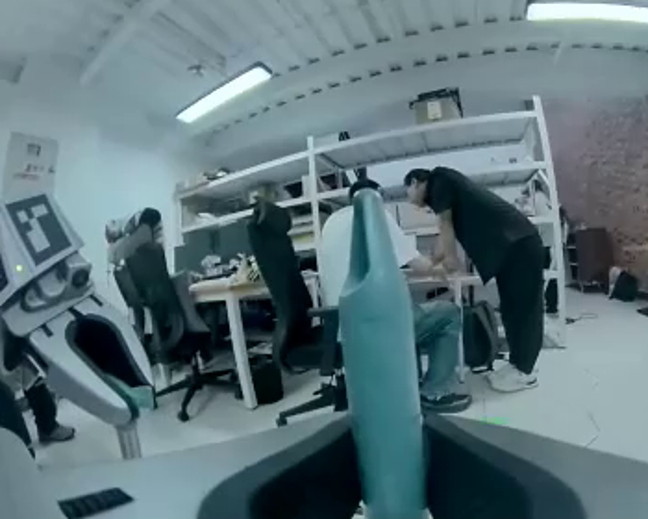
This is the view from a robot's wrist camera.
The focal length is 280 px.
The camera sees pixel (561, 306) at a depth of 1.58 meters.
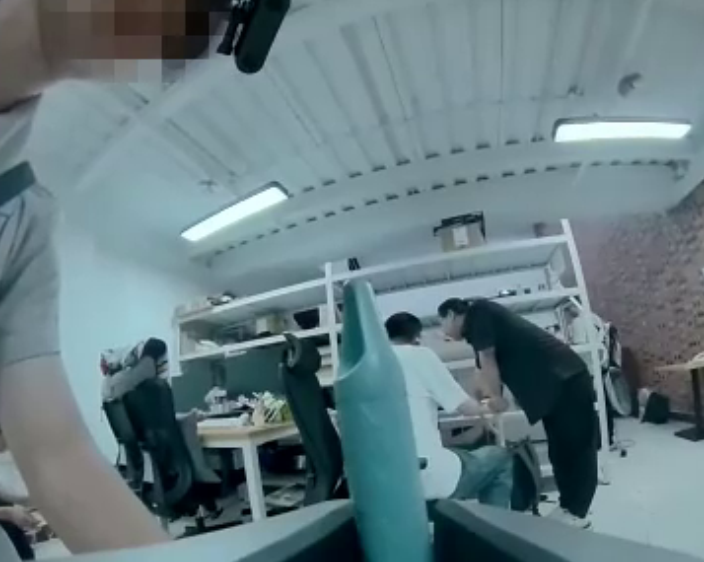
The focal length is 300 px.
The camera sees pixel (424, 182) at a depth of 2.84 meters.
